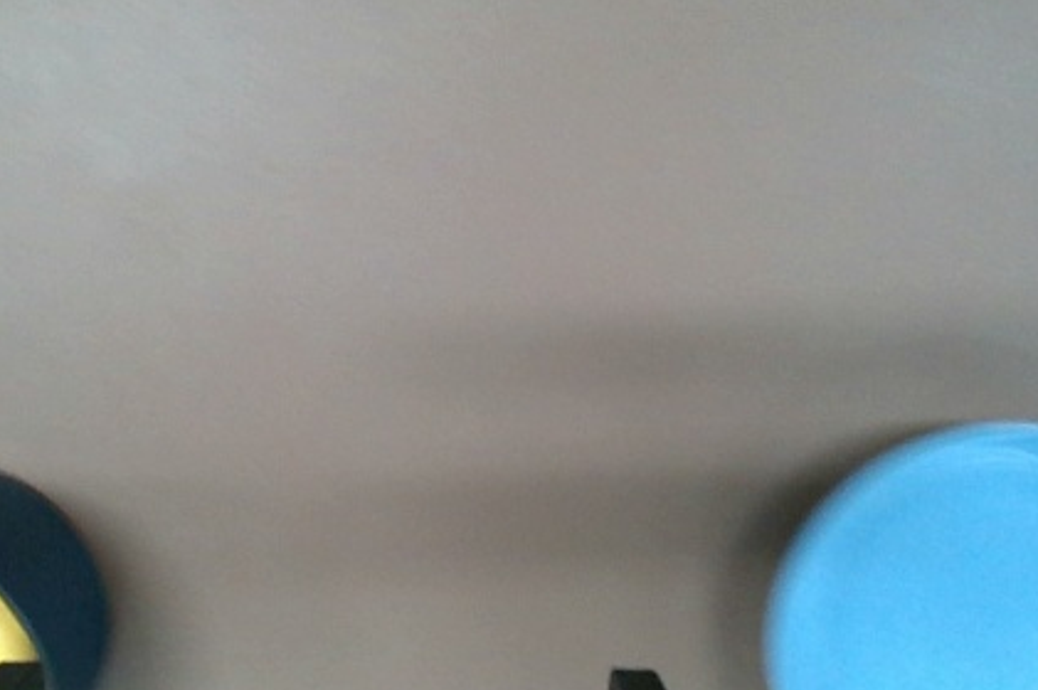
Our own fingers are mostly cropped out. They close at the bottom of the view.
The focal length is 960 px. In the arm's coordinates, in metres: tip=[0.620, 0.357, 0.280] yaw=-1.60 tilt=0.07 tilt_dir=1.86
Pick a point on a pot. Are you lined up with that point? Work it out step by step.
Pot: pixel (43, 558)
Where the gripper would land: (411, 383)
Gap right in the image ≈ -0.163 m
Gap up in the image ≈ -0.071 m
Image right, in the arm's axes = (cos(yaw), sin(yaw)) = (cos(-1.60), sin(-1.60)) = (-0.029, -1.000)
Image up, in the arm's axes = (-sin(yaw), cos(yaw)) = (1.000, -0.029)
Move = gap right * image right + gap up * image up = -0.163 * (-0.029, -1.000) + (-0.071) * (1.000, -0.029) = (-0.066, 0.165) m
Goal = tip + move = (0.620, 0.357) + (-0.066, 0.165) = (0.554, 0.522) m
Length of the move = sqrt((-0.066)^2 + 0.165^2) = 0.178 m
Lined up (within 0.02 m)? 0.178 >= 0.02, so no
